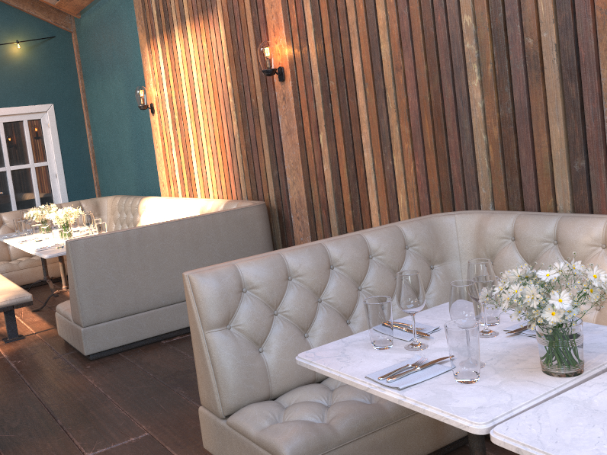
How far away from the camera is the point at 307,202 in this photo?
5.18 meters

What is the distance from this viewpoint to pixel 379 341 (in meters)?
2.20

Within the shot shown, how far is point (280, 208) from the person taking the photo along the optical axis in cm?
553

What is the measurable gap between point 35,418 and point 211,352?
1560 mm

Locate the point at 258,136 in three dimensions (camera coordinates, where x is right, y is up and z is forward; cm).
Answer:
(-37, 76, 560)

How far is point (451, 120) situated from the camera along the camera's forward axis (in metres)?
3.81

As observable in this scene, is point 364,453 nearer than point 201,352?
Yes

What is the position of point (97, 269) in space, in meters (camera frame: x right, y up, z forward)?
(-1.43, -0.29, 4.66)

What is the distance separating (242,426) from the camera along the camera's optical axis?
8.83 ft

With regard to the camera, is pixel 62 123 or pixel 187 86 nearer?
pixel 187 86

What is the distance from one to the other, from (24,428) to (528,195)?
293cm

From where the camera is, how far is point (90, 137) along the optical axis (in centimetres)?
967

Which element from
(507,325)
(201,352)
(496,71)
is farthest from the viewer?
(496,71)

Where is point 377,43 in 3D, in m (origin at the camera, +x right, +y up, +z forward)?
(0.47, 1.16, 4.19)

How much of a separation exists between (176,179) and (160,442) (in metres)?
4.29

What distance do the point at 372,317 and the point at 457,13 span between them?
2.13 m

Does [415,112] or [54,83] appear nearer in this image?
[415,112]

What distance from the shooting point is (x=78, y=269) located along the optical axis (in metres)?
4.59

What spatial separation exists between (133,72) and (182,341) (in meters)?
4.19

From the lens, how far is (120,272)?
4.75 meters

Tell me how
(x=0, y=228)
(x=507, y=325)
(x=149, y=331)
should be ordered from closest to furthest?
(x=507, y=325) < (x=149, y=331) < (x=0, y=228)

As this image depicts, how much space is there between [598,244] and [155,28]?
538 centimetres

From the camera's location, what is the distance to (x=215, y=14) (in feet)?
19.2
